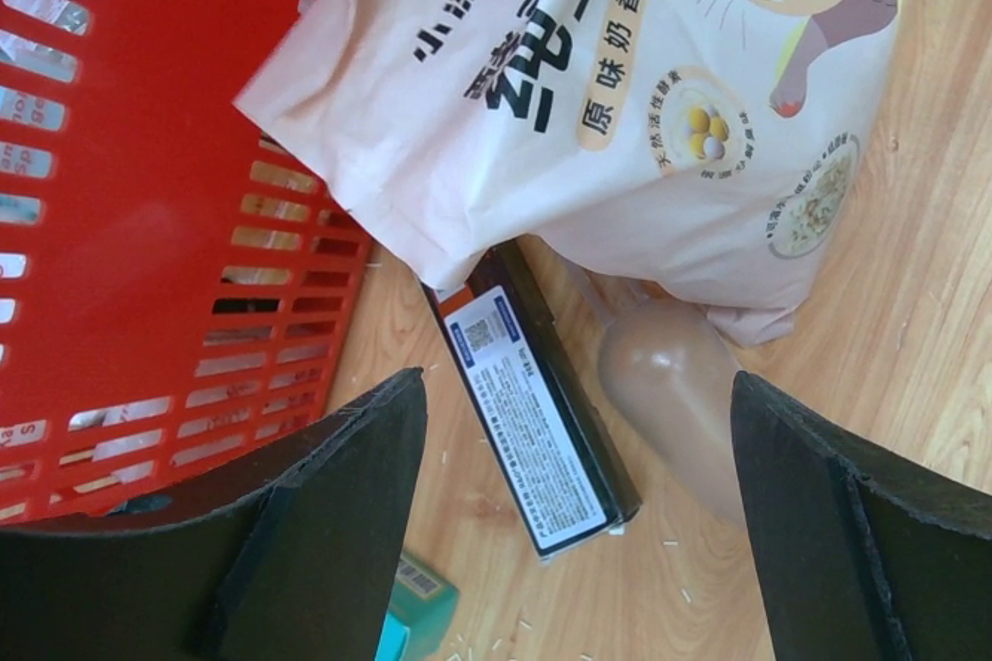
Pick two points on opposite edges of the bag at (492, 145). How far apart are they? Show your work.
Real span ≈ 20.3 cm
Edges: (281, 145), (864, 145)
Apparent span = 864 - 281 = 583 px
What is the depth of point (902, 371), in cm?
28.4
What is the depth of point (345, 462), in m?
0.098
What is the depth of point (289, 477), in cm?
8.6
